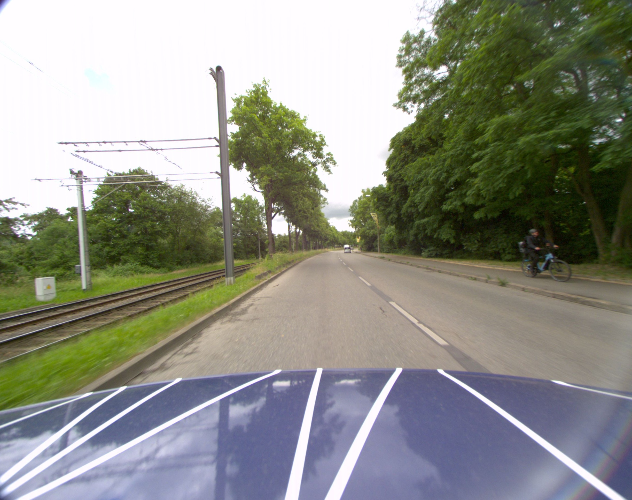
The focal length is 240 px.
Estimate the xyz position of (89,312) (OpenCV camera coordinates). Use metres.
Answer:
(-9.98, 2.74, 10.60)

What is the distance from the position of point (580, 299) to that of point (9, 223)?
83.2ft

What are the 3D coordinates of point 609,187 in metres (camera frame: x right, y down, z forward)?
(11.37, -2.42, 8.87)

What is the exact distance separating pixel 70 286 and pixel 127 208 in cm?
1212

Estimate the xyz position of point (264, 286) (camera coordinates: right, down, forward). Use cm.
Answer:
(-223, 161, 1038)

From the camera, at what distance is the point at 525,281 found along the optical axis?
9030 millimetres

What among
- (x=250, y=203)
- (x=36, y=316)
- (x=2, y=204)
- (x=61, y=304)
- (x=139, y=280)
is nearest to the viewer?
(x=36, y=316)

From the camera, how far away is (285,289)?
10122mm

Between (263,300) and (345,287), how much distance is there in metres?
3.98

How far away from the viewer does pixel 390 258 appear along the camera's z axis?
30.4 metres

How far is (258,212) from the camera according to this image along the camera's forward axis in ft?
194

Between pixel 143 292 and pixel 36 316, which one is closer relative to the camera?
pixel 36 316

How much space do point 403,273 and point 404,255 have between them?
58.7 feet

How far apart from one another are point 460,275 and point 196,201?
27956 mm

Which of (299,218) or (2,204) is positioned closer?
(2,204)

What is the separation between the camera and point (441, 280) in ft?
36.8

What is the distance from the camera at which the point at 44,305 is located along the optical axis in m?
11.8

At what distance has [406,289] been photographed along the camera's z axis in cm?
933

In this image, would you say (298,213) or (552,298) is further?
(298,213)

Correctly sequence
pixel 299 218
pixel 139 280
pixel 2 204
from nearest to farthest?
1. pixel 2 204
2. pixel 139 280
3. pixel 299 218

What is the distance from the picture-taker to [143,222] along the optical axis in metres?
24.2

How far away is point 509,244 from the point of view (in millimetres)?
13361

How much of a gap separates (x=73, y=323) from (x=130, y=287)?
970 centimetres
